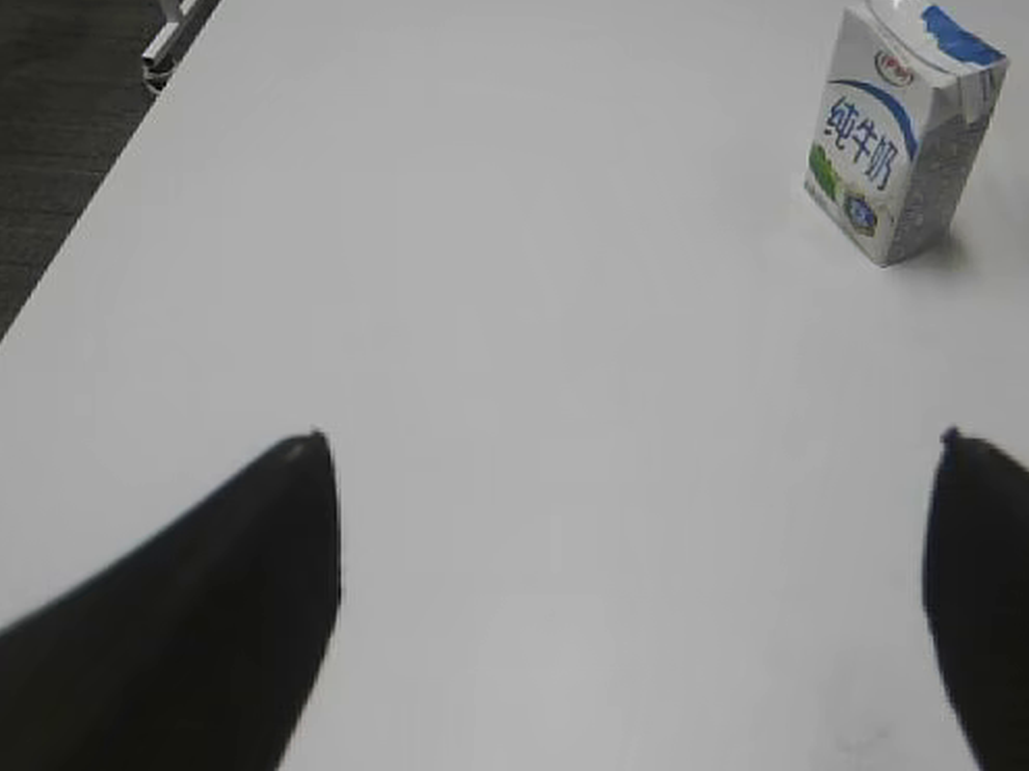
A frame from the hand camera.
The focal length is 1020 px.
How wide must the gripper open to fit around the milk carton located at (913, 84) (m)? The milk carton located at (913, 84): about 0.072 m.
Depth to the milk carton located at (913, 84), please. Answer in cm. About 42.1 cm.
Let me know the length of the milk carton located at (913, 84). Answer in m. I make the milk carton located at (913, 84) about 0.113 m.
